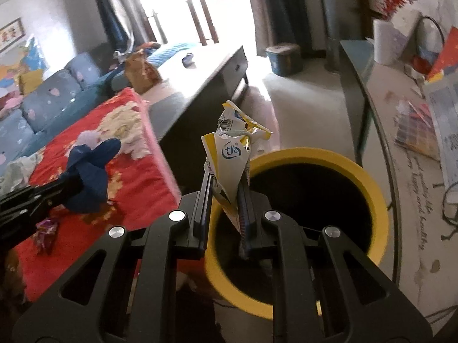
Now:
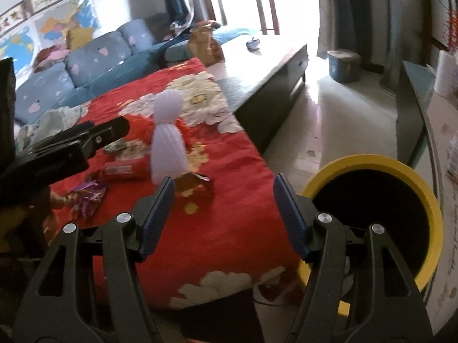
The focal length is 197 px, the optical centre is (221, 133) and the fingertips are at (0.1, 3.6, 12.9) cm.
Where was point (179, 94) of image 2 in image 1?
[91, 134]
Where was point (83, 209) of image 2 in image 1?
[42, 242]
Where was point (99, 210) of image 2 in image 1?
[55, 242]
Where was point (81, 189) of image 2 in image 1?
[38, 226]
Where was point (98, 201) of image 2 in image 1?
[53, 234]
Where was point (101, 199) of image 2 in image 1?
[55, 232]
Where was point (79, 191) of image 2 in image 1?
[38, 228]
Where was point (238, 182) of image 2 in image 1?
[140, 202]
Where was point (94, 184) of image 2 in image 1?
[47, 221]
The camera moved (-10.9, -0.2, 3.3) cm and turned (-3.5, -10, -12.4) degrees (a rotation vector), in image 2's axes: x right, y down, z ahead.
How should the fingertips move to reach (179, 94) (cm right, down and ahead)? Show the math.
Same point in image 1: (91, 134)
Lens distortion: too large to triangulate
Depth by eye ≈ 30.0 cm
Right of the camera ≈ -6.7 cm
Down from the camera ≈ -6.1 cm
From the fingertips = (right, down, depth) - fingertips = (-6.7, -6.1, 30.0) - (0.1, 3.6, 12.9) = (-6.8, -9.7, 17.1) cm
Is that point where the fingertips would close? no
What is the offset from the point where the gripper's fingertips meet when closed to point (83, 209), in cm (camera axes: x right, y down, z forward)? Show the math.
Same point in image 1: (42, 242)
Lens distortion: too large to triangulate
Depth by eye ≈ 23.1 cm
Right of the camera ≈ -21.4 cm
Down from the camera ≈ 11.8 cm
From the fingertips = (right, down, depth) - fingertips = (-21.4, 11.8, 23.1) - (0.1, 3.6, 12.9) = (-21.5, 8.2, 10.2) cm
Is that point where the fingertips would close? no
